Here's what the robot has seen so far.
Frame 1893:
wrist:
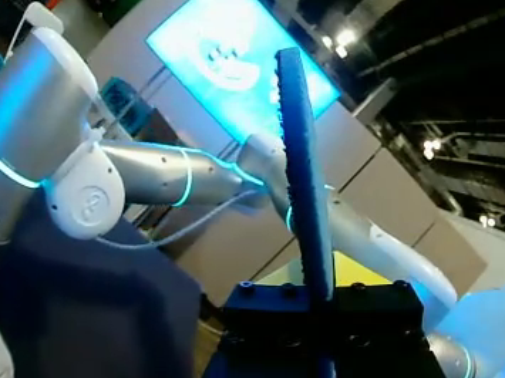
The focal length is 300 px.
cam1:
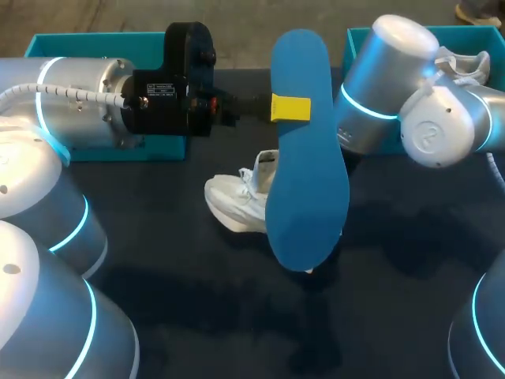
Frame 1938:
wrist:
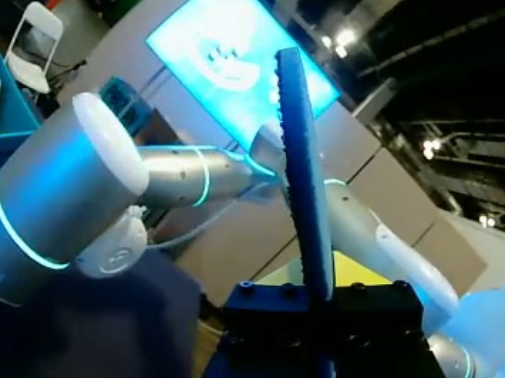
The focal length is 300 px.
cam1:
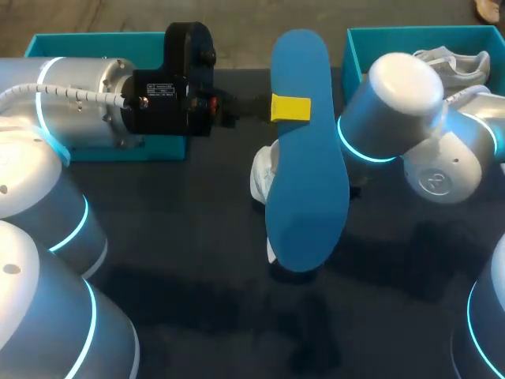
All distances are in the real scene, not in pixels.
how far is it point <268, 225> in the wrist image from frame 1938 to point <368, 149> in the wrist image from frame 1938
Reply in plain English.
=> 0.91 m or so.
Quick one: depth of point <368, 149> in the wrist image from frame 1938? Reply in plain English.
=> Looks like 2.01 m.
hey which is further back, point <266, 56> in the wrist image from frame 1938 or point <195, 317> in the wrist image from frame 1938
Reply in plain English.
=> Point <266, 56> in the wrist image from frame 1938 is the farther one.
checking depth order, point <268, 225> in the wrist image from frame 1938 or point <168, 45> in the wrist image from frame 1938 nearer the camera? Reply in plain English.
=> Point <168, 45> in the wrist image from frame 1938 is closest.
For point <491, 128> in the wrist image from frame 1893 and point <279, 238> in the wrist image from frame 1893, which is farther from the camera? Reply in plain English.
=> Point <491, 128> in the wrist image from frame 1893 is further.
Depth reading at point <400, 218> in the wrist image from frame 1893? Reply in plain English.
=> That's 2.05 m.
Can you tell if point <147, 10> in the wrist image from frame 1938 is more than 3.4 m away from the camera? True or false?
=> false
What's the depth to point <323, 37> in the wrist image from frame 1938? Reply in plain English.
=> Maybe 6.91 m.
